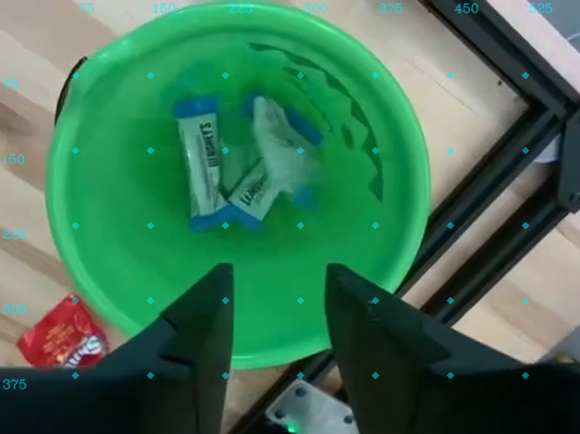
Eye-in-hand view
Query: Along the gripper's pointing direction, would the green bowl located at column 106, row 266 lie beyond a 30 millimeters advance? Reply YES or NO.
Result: YES
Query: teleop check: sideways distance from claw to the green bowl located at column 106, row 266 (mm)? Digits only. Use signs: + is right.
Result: -82
